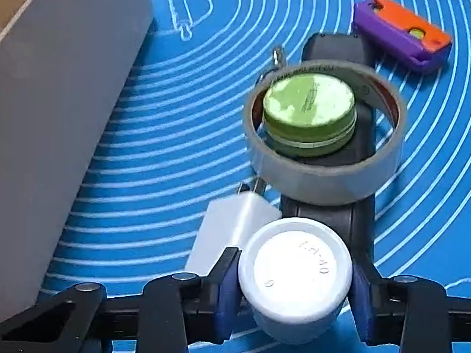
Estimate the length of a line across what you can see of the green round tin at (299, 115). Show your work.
Real size: about 4.7 cm
Edges: (262, 115), (356, 115)
Size in pixels = 356 - 262 = 94 px
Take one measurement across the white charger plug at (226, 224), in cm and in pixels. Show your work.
Real size: about 4.3 cm
Edges: (187, 259), (260, 196)
Size in pixels = sqrt((260 - 187)^2 + (259 - 196)^2) = 96 px
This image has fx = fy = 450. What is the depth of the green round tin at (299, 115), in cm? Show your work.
Distance = focal length * real size / size in pixels = 450 * 4.7 / 94 = 22.5 cm
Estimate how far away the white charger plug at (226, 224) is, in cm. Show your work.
Distance = focal length * real size / size in pixels = 450 * 4.3 / 96 = 20.2 cm
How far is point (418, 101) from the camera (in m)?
0.27
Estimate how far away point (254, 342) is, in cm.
19.5
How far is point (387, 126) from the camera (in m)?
0.26
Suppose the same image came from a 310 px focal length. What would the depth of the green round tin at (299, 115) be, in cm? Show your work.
Distance = focal length * real size / size in pixels = 310 * 4.7 / 94 = 15.5 cm
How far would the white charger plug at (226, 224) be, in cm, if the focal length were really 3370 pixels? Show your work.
Distance = focal length * real size / size in pixels = 3370 * 4.3 / 96 = 150.9 cm
